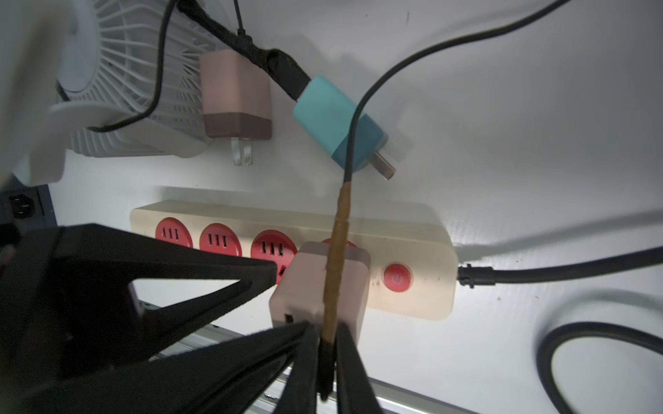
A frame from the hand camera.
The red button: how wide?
1.7 cm.
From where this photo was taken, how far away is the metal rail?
18.4 cm.
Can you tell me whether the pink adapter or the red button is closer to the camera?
The pink adapter.
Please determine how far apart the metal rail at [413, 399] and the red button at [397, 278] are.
11.8 cm.
